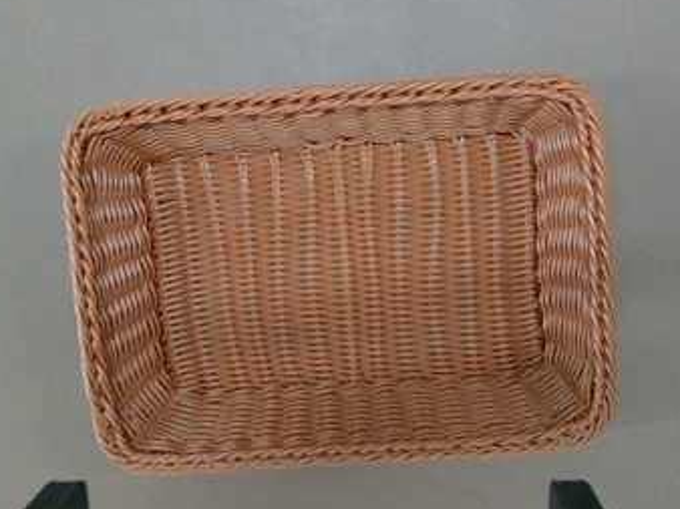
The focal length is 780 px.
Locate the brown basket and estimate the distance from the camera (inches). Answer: column 338, row 268, 21.8 inches
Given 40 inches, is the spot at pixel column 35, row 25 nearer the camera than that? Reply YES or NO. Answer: YES
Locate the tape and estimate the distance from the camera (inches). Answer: Tape not found
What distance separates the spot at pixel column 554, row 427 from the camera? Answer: 20.1 inches
